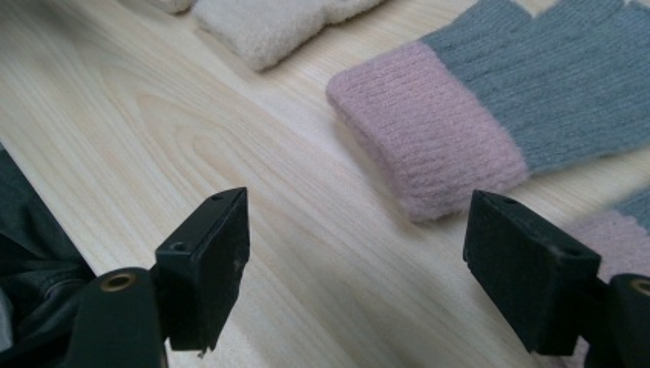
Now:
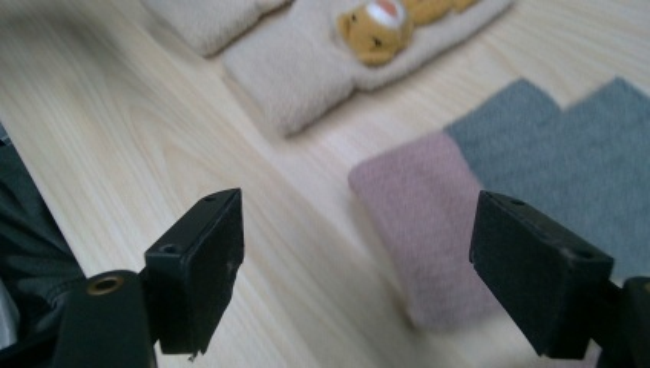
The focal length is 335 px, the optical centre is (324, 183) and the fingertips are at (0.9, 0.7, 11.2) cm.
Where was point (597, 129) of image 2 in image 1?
[568, 26]
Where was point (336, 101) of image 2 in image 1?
[308, 34]
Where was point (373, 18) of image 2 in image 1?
out of view
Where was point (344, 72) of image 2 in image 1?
[314, 3]
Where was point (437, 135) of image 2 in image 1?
[411, 43]
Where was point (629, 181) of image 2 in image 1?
[606, 65]
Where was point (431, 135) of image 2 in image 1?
[405, 44]
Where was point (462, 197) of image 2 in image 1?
[442, 91]
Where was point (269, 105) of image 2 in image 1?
[241, 38]
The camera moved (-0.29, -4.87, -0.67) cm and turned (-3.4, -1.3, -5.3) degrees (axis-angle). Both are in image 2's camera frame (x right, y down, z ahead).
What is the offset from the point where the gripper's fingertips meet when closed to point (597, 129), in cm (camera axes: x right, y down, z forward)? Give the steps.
Same point in image 1: (568, 26)
Lens distortion: small
With the camera's turn undone = (568, 26) rotated by (3.4, 1.3, 5.3) degrees = (602, 23)
Parallax in y = 23 - 129 = -106 px
Pixels from centre = 23 - 183 = -160 px
Depth = (focal length · move down - pixels from centre · move ahead) / parallax = (335 · (-4.87) - (-160) · (-0.67)) / (-106) = (-1631.45 - 107.2) / (-106) = -1738.65 / (-106) = 16.4 cm
Right of the camera = (x - centre x) · depth / focal length = (597 - 324) · 16.4 / 335 = 13.4 cm
Down from the camera = (y - centre y) · depth / focal length = (129 - 183) · 16.4 / 335 = -2.6 cm
Offset = (right, down, depth) - fingertips = (13.4, -2.6, 16.4) - (0.9, 0.7, 11.2) = (12.5, -3.3, 5.2) cm
Between the fingers? no
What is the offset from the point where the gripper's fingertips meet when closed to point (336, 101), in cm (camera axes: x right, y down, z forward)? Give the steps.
Same point in image 1: (308, 34)
Lens distortion: small
With the camera's turn undone = (308, 34) rotated by (3.4, 1.3, 5.3) degrees = (330, 9)
Parallax in y = 9 - 101 = -92 px
Pixels from centre = 9 - 183 = -174 px
Depth = (focal length · move down - pixels from centre · move ahead) / parallax = (335 · (-4.87) - (-174) · (-0.67)) / (-92) = (-1631.45 - 116.58) / (-92) = -1748.03 / (-92) = 19.0 cm
Right of the camera = (x - centre x) · depth / focal length = (336 - 324) · 19.0 / 335 = 0.7 cm
Down from the camera = (y - centre y) · depth / focal length = (101 - 183) · 19.0 / 335 = -4.7 cm
Offset = (right, down, depth) - fingertips = (0.7, -4.7, 19.0) - (0.9, 0.7, 11.2) = (-0.2, -5.4, 7.8) cm
Between the fingers? no
